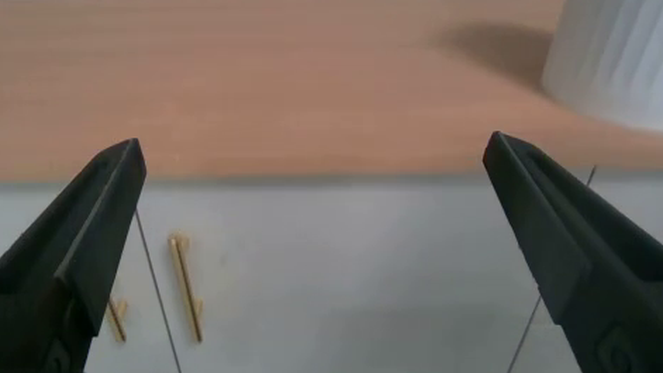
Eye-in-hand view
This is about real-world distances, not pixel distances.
distance point (445,217) and point (242,323) Roughly 0.222m.
Estimate, in the real 3D scene, the distance from point (597,332) to point (317,272). It comes to 0.336m.
Depth estimate for point (286,141), please. About 0.335m.
What's the camera depth reading for point (597,332)? The depth is 0.089m.
Camera distance of point (242,323)? I'd say 0.453m.
I need to know: is point (292,163) nearer the camera than point (445,217) is? Yes
how far is point (292,163) from point (286,141) in real life roughly 0.020m
What's the depth of point (317,272) in this frame? Depth: 0.416m.
